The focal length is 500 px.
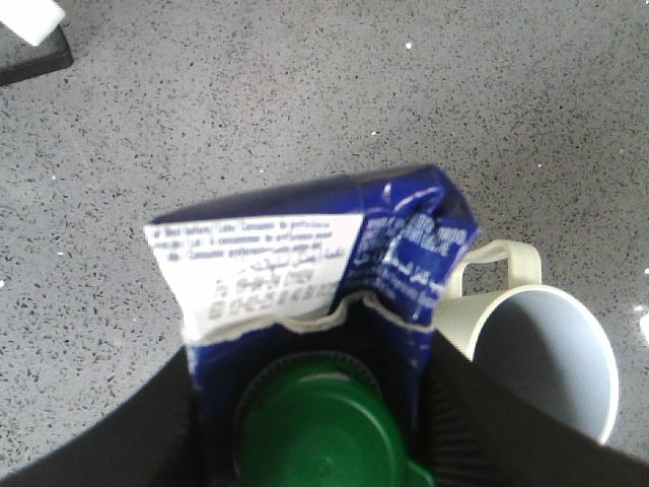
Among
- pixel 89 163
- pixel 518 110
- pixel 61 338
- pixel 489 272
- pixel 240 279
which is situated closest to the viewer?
pixel 240 279

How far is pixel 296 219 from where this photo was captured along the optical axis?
0.255 feet

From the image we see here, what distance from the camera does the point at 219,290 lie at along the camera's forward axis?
0.079 meters

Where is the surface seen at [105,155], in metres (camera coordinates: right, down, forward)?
(-0.131, -0.039, 0.300)

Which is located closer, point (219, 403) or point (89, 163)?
point (219, 403)

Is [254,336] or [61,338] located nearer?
[254,336]

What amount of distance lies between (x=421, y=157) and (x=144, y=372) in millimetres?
227

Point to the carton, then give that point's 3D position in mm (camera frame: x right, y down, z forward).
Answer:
[305, 255], at (-3, 6, 82)

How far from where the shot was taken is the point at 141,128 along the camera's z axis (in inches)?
12.18

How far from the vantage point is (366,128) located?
351mm

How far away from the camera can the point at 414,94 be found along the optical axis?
366mm

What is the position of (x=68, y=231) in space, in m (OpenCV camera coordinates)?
(-0.146, 0.006, 0.285)

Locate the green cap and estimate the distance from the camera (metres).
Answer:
(325, 427), 0.082 metres

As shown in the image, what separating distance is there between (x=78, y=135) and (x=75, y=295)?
3.72 inches

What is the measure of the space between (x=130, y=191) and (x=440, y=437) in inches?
10.20

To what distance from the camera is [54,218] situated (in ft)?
0.934

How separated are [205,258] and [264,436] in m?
0.032

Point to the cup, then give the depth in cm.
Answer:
[548, 359], 26.7 cm

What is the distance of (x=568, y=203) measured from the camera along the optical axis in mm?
374

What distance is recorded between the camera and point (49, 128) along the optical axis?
294 millimetres
